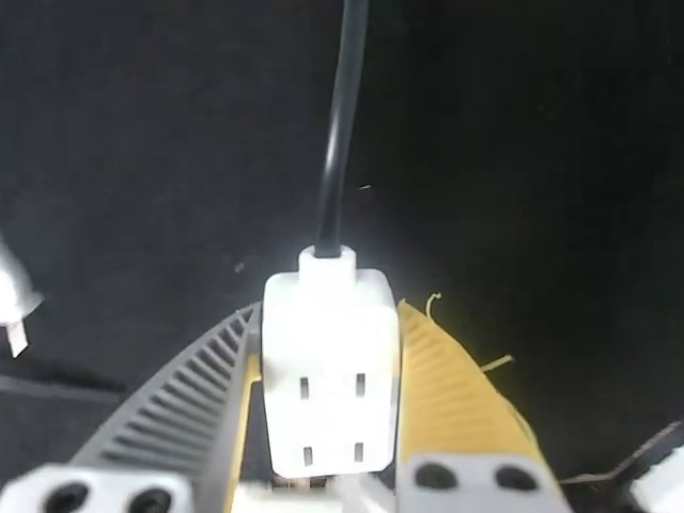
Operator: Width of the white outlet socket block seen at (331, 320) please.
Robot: around 32 mm
